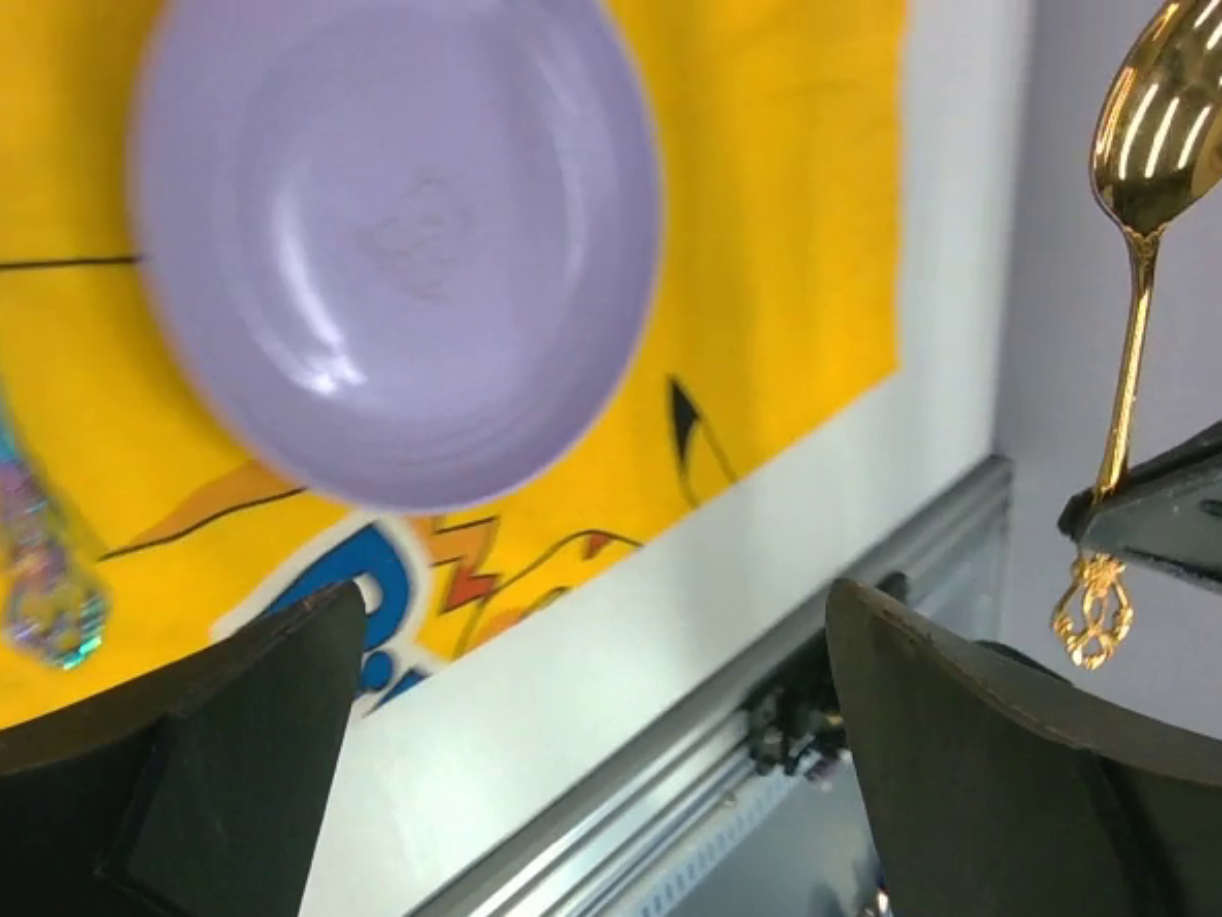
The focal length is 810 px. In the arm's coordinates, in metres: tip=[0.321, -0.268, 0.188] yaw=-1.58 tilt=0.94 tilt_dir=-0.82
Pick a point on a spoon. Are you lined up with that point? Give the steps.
Spoon: pixel (1165, 139)
Going straight down, the gripper lands at: (239, 459)
Gap right in the image ≈ 0.170 m
Gap up in the image ≈ 0.091 m
Image right, in the arm's axes = (cos(yaw), sin(yaw)) = (cos(-1.58), sin(-1.58)) = (-0.009, -1.000)
Image up, in the arm's axes = (-sin(yaw), cos(yaw)) = (1.000, -0.009)
Move = gap right × image right + gap up × image up = 0.170 × (-0.009, -1.000) + 0.091 × (1.000, -0.009) = (0.089, -0.171) m
New position = tip + move = (0.321, -0.268) + (0.089, -0.171) = (0.410, -0.439) m
Distance to move = √(0.089² + (-0.171)²) = 0.193 m
Lined up (within 0.02 m)? 0.193 ≥ 0.02, so no
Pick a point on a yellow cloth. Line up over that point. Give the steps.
Yellow cloth: pixel (770, 91)
Going straight down, the gripper lands at: (239, 459)
Gap right in the image ≈ 0.275 m
Gap up in the image ≈ 0.143 m
Image right, in the arm's axes = (cos(yaw), sin(yaw)) = (cos(-1.58), sin(-1.58)) = (-0.009, -1.000)
Image up, in the arm's axes = (-sin(yaw), cos(yaw)) = (1.000, -0.009)
Move = gap right × image right + gap up × image up = 0.275 × (-0.009, -1.000) + 0.143 × (1.000, -0.009) = (0.141, -0.276) m
New position = tip + move = (0.321, -0.268) + (0.141, -0.276) = (0.462, -0.544) m
Distance to move = √(0.141² + (-0.276)²) = 0.310 m
Lined up before moving (within 0.02 m)? 0.310 ≥ 0.02, so no
